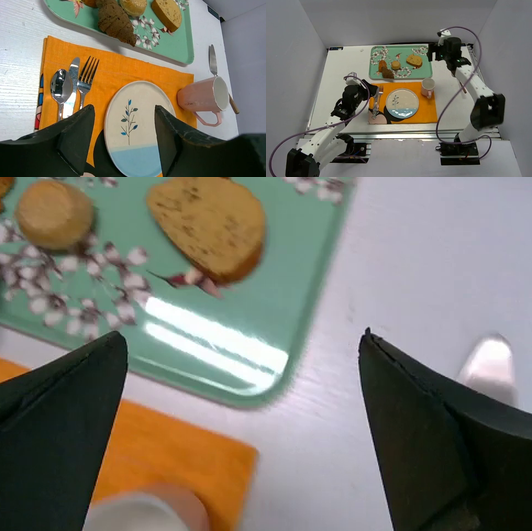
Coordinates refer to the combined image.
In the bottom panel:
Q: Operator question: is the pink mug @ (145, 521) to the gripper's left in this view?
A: Yes.
